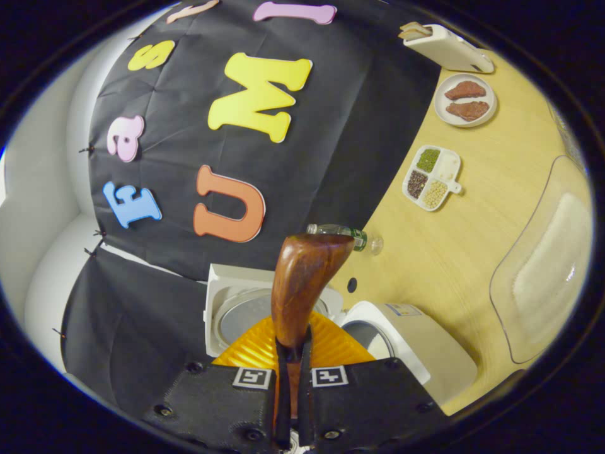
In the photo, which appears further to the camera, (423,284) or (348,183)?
(348,183)

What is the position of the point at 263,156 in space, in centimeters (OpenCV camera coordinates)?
(-12.5, -26.6, 62.4)

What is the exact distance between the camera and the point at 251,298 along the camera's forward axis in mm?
246

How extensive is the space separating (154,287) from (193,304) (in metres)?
0.225

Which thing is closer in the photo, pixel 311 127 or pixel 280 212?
pixel 311 127

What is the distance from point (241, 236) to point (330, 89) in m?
0.674

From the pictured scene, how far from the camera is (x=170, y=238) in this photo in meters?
0.748

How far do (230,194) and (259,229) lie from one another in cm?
18.4

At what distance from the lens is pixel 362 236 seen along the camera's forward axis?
51.4 cm

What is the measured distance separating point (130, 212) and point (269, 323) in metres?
0.990

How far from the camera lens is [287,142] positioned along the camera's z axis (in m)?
0.598

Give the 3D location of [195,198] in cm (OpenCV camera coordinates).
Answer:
(-40.4, -12.3, 68.8)

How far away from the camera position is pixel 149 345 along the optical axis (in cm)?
62.3

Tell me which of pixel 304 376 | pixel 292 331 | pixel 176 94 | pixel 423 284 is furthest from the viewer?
pixel 176 94

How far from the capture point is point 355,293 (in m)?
0.626

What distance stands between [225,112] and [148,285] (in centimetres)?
93.9

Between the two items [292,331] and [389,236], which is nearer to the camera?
[292,331]

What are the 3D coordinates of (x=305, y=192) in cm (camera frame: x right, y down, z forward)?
(1.0, -13.4, 67.8)

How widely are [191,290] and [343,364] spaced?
90.8cm

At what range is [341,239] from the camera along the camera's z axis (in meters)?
0.085

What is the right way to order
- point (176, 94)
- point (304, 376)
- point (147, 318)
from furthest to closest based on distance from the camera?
1. point (147, 318)
2. point (176, 94)
3. point (304, 376)

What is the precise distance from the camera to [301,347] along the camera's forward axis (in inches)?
3.55

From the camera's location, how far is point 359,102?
497 millimetres
